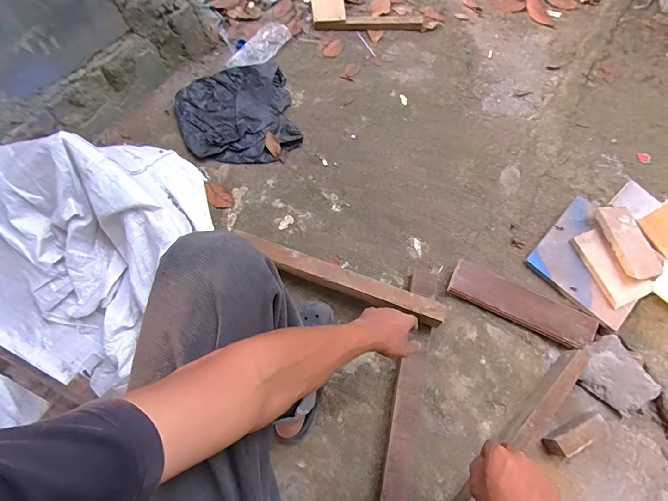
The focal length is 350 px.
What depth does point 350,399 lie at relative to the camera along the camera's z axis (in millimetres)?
762

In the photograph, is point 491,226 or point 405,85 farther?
point 405,85

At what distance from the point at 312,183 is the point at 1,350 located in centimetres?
70.3

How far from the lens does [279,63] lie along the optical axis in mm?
1109

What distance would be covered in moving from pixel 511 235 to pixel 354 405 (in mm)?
572

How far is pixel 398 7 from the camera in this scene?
47.73 inches

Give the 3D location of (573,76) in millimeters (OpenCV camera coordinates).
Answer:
(741, -537, 1095)

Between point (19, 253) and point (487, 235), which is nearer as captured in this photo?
point (19, 253)

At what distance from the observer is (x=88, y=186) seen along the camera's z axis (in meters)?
0.682

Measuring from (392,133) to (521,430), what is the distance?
79.3cm

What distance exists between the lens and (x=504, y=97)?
1.096m

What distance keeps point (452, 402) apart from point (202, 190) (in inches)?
30.92

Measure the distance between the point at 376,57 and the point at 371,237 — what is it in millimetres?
639

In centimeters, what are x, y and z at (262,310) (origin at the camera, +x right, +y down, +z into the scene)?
(-7.2, 6.1, 35.9)

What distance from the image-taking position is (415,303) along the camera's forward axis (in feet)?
2.441

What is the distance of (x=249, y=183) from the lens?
0.955 meters

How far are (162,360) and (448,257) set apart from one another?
2.406 feet

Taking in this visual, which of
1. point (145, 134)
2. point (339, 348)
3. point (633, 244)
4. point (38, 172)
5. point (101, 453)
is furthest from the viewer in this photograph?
point (145, 134)

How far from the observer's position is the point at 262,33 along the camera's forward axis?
3.757ft

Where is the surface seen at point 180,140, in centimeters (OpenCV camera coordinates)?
(-43.6, -31.3, 100.4)

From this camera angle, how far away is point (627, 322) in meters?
0.850

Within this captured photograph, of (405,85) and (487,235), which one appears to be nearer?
(487,235)

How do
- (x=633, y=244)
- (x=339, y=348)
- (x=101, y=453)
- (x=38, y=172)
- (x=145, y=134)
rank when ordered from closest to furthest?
(x=101, y=453) < (x=339, y=348) < (x=38, y=172) < (x=633, y=244) < (x=145, y=134)
